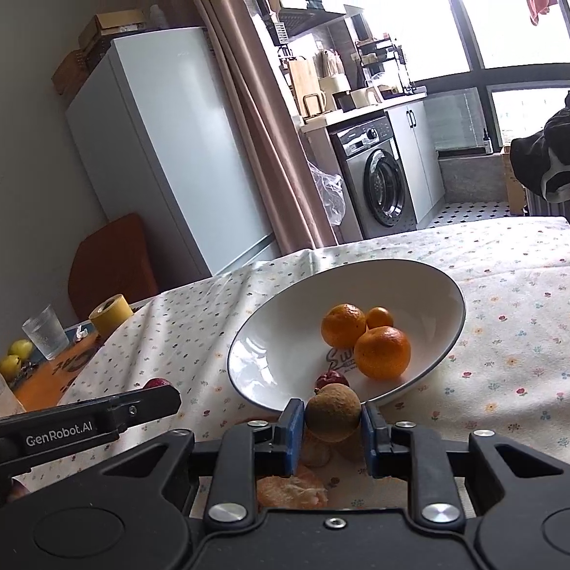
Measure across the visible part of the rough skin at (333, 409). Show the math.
Physical size ≈ 2.3 cm
Endpoints: (333, 384), (333, 443)
Size in pixels = 443 − 384 = 59 px
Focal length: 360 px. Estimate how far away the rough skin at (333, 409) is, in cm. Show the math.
Distance from the camera = focal length × physical size / size in pixels = 360 × 2.3 / 59 = 14.0 cm
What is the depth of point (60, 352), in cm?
60.6
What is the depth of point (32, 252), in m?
0.98
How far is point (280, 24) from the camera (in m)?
1.25
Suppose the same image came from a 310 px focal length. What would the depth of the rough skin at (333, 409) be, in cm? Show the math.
Distance from the camera = focal length × physical size / size in pixels = 310 × 2.3 / 59 = 12.1 cm
